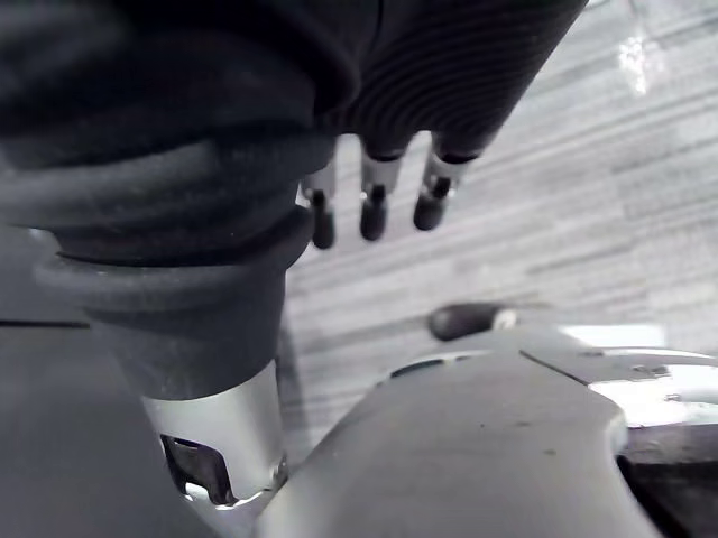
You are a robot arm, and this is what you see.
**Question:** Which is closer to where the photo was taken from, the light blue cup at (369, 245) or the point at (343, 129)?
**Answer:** not in frame

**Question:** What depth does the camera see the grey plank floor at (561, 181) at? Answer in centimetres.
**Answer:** 48.0 centimetres

